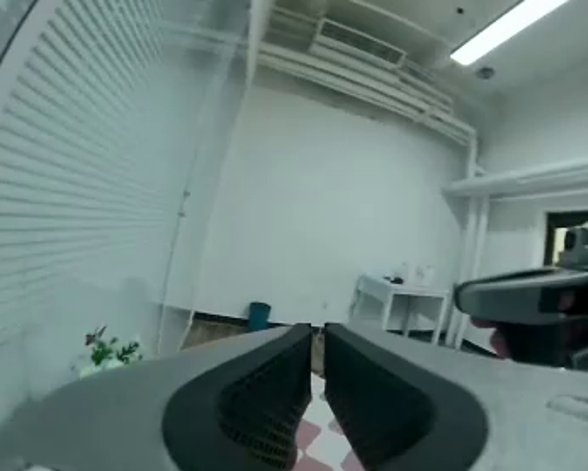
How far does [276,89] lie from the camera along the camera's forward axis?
2668 millimetres

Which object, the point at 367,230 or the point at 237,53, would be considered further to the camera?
the point at 367,230

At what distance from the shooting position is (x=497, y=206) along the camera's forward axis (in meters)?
2.741

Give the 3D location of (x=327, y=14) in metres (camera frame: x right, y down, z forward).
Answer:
(0.314, -2.454, 2.234)

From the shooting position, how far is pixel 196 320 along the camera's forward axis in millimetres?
2576

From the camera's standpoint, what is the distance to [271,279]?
277.6 centimetres

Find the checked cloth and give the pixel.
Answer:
(330, 453)

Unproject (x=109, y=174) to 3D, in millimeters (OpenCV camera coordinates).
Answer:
(-449, -135, 551)

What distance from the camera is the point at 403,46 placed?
233.7cm

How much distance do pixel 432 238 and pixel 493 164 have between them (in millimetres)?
1333

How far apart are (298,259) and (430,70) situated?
8.965 ft

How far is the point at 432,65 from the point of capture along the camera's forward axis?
2.280 metres

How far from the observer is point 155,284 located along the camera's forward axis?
3.671 feet

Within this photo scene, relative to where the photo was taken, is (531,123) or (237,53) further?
(531,123)

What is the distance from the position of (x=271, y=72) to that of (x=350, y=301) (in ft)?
9.487

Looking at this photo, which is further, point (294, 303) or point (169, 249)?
point (294, 303)

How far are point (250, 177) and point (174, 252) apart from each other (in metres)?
1.509

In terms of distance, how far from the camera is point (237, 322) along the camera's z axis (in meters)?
2.716
